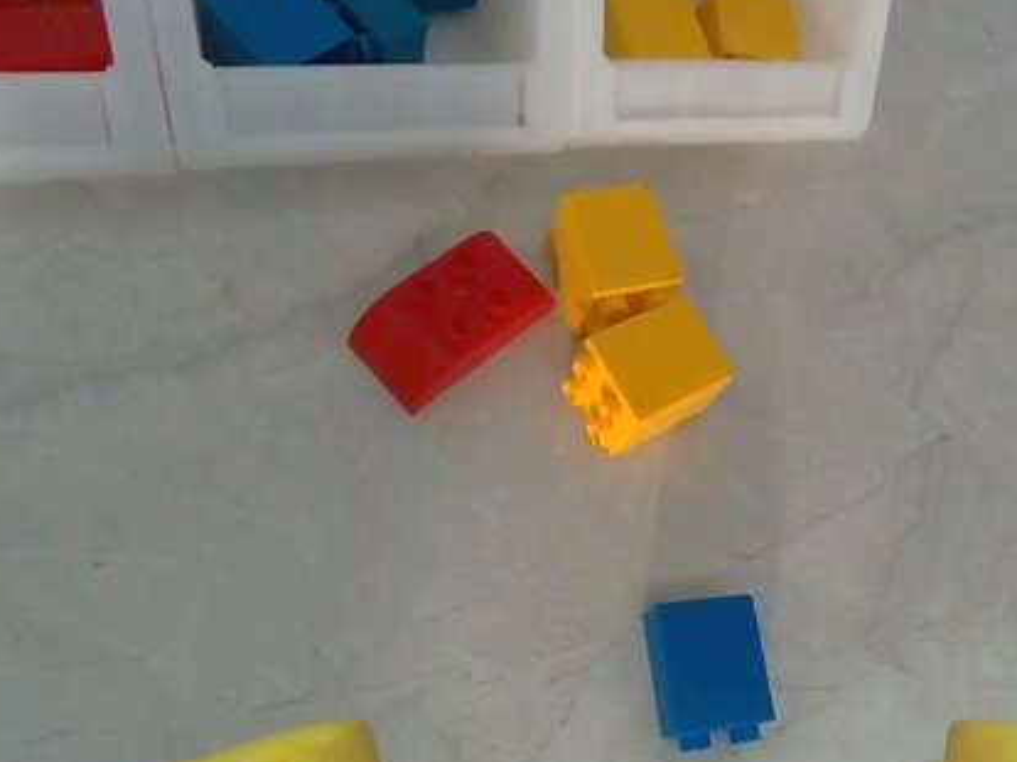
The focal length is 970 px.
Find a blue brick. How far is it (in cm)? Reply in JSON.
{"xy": [708, 667], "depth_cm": 28.6}
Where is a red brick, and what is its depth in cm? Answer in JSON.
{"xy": [453, 320], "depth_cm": 29.7}
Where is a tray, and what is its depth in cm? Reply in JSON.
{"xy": [374, 111], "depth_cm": 29.6}
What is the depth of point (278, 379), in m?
0.296
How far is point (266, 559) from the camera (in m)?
0.275
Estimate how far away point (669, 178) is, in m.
0.369
